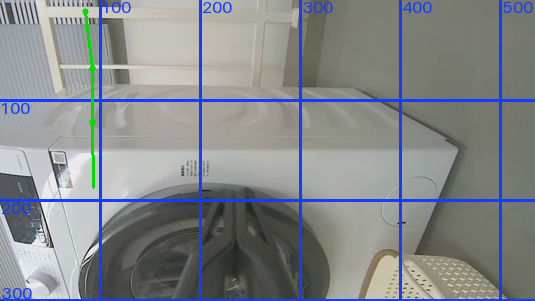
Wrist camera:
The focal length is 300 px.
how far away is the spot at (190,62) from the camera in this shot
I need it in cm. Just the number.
114.4
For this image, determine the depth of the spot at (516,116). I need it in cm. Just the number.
46.5
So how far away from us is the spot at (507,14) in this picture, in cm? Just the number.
47.8
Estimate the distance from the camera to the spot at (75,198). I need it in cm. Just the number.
41.6
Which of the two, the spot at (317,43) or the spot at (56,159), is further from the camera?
spot at (317,43)
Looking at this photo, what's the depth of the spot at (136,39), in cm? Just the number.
107.4
